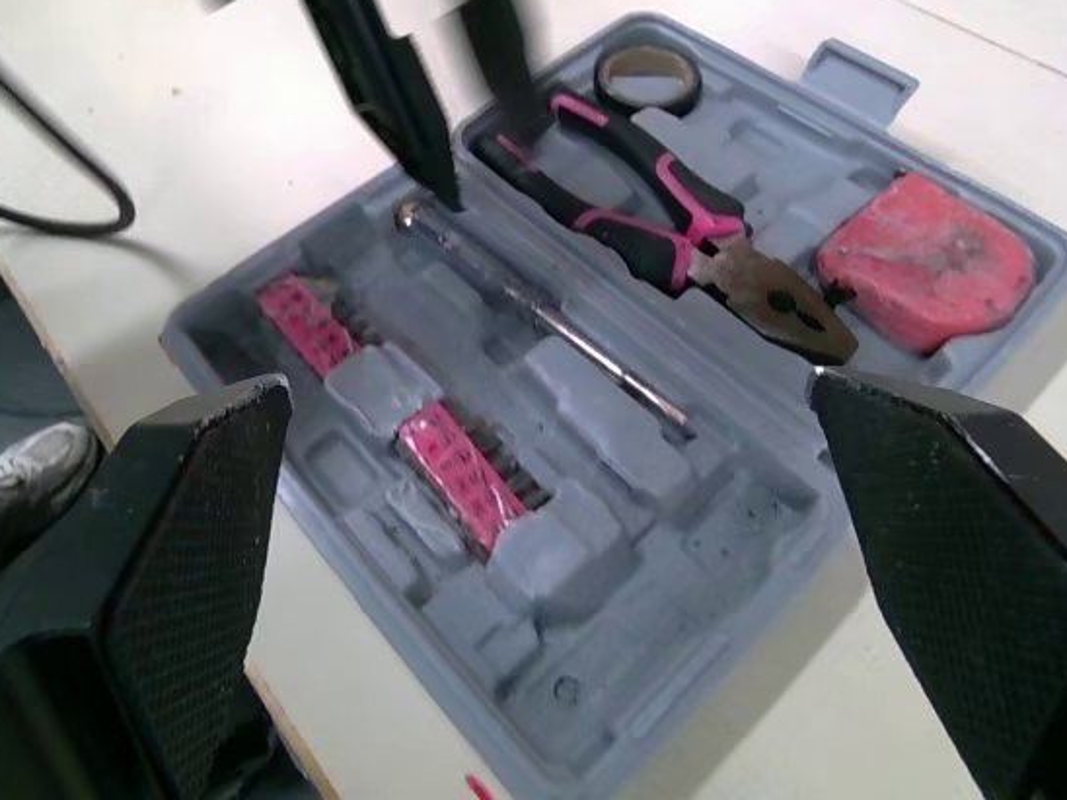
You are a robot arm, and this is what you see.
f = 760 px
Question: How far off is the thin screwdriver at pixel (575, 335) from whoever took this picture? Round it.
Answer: 25 cm

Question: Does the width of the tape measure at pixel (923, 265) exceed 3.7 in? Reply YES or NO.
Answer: NO

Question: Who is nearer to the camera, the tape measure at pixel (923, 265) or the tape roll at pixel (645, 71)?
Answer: the tape measure

